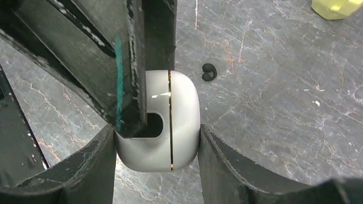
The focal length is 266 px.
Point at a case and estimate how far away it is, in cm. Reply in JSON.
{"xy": [177, 128], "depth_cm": 12.8}
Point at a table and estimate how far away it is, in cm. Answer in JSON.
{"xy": [272, 13], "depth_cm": 43.6}
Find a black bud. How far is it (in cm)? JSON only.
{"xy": [207, 73], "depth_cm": 38.4}
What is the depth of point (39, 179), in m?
0.08
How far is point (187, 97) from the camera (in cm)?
13.0
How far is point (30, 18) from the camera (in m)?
0.10
